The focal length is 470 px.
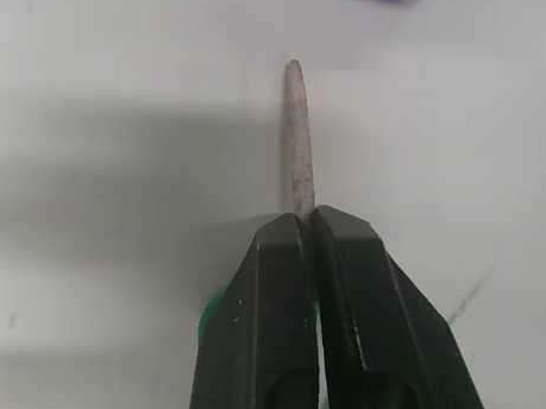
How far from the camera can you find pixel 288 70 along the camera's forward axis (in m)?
0.104

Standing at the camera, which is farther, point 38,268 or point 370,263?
point 38,268

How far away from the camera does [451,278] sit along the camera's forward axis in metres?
0.108

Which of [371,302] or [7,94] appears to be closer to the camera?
[371,302]

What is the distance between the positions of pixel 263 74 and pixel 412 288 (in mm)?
58

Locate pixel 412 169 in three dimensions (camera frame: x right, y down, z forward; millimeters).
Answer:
(32, -8, 107)

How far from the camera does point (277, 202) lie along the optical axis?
10.3 centimetres

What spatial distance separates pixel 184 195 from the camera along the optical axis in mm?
101

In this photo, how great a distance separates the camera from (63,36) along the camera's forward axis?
9.9 cm

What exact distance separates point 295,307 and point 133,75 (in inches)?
2.54

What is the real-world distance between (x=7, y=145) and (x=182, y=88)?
3.9cm

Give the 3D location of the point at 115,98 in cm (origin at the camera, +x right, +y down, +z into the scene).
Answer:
(-3.4, -2.3, 10.0)

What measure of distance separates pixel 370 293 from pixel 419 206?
45mm

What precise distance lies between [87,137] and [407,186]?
7.1 centimetres

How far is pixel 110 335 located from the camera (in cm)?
9.7

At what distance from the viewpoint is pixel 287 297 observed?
0.218ft

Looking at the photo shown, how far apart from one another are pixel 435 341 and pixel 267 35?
0.242 feet

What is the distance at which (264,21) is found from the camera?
0.105 m

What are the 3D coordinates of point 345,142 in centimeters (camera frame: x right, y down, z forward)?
(1.6, -1.4, 10.5)

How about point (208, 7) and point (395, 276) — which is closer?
point (395, 276)

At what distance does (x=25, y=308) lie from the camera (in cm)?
9.6
